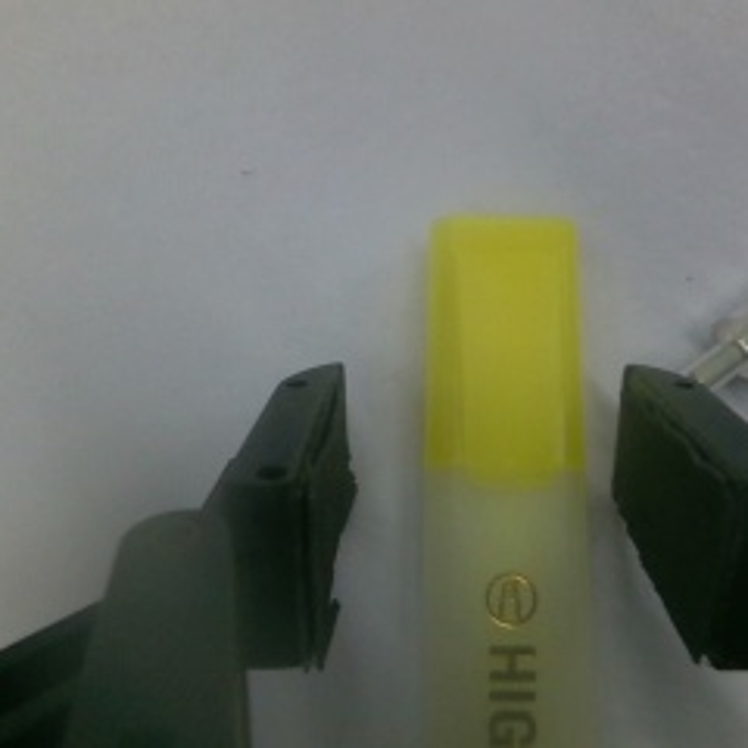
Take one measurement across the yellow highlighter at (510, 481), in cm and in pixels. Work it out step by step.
Physical size: about 2.2 cm
Edge pixels: (428, 485), (581, 479)
Size in the image = sqrt((581 - 428)^2 + (485 - 479)^2) = 153 px
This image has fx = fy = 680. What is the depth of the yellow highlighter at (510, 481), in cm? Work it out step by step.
Depth = focal length * physical size / size in the image = 680 * 2.2 / 153 = 9.8 cm
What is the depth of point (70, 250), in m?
0.117
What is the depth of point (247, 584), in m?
0.069
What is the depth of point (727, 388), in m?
0.114
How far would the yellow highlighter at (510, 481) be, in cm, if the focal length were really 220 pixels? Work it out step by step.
Depth = focal length * physical size / size in the image = 220 * 2.2 / 153 = 3.2 cm
